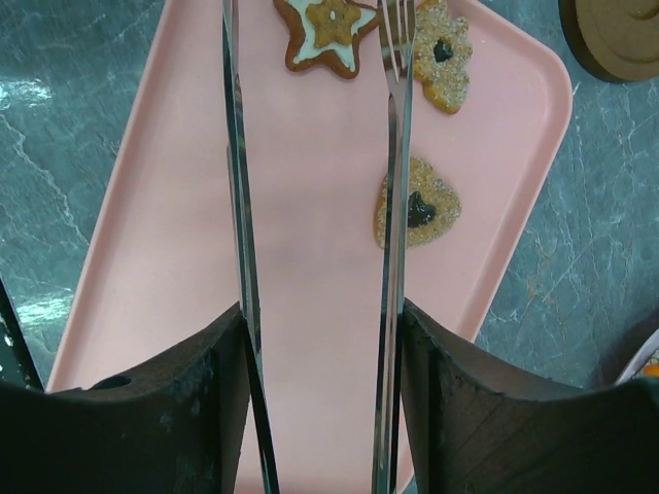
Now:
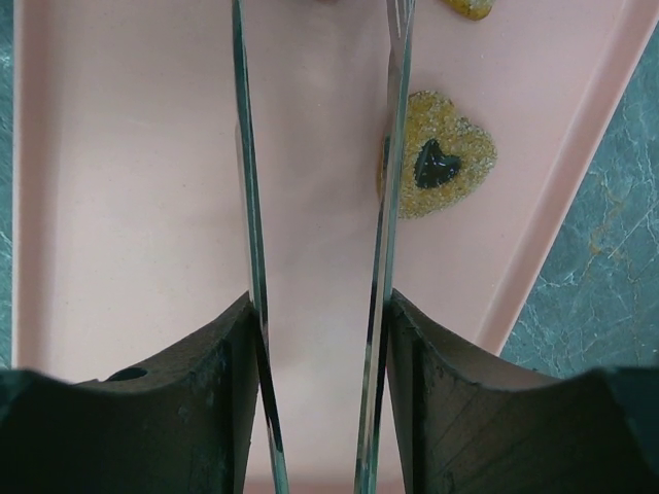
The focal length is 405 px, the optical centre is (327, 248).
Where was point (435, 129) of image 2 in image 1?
[419, 183]
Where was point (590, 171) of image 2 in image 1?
[527, 230]
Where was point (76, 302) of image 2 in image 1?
[122, 292]
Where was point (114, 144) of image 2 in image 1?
[183, 168]
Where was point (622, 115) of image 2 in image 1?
[548, 192]
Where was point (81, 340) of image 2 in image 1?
[117, 327]
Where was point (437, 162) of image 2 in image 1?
[419, 208]
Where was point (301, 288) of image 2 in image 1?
[306, 300]
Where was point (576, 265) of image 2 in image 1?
[518, 304]
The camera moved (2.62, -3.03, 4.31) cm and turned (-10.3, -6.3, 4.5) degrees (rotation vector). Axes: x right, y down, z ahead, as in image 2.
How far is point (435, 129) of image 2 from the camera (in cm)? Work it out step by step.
Same point in image 1: (419, 183)
Lens distortion: small
With the camera's turn undone = (419, 183) rotated by (10.3, 6.3, -4.5) degrees = (464, 92)
Parallax in y = 92 - 129 = -37 px
Pixels from centre = 92 - 248 = -156 px
Depth = (focal length * move down - pixels from centre * move ahead) / parallax = (405 * (-3.03) - (-156) * 4.31) / (-37) = (-1227.15 - (-672.36)) / (-37) = -554.79 / (-37) = 15.0 cm
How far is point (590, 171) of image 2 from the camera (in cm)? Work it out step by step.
Same point in image 1: (527, 230)
Lens distortion: small
With the camera's turn undone = (527, 230) rotated by (10.3, 6.3, -4.5) degrees = (588, 133)
Parallax in y = 133 - 171 = -38 px
Pixels from centre = 133 - 248 = -115 px
Depth = (focal length * move down - pixels from centre * move ahead) / parallax = (405 * (-3.03) - (-115) * 4.31) / (-38) = (-1227.15 - (-495.65)) / (-38) = -731.5 / (-38) = 19.2 cm
